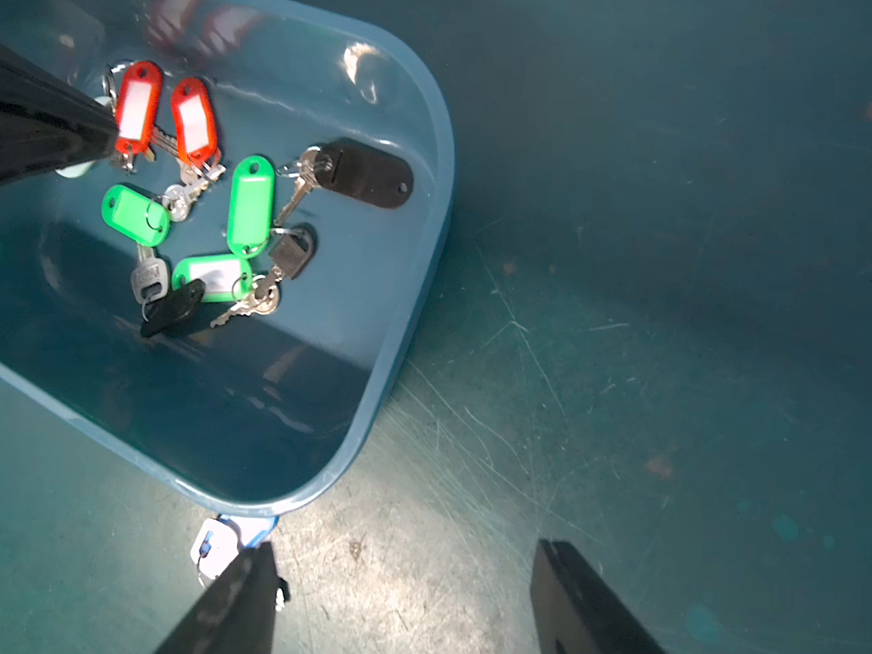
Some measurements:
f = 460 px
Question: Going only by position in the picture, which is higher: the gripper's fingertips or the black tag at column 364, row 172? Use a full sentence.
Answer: The black tag at column 364, row 172 is higher in the picture.

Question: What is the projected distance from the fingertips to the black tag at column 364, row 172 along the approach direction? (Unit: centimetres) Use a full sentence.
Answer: Counting only the direction the gripper points, the black tag at column 364, row 172 is ahead of the jaw tips by 16.4 cm.

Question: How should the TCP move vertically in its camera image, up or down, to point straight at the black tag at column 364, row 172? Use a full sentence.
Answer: In the camera picture, the jaws need to travel toward the black tag at column 364, row 172 by going up.

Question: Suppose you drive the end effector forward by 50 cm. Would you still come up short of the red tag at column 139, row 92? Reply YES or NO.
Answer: NO.

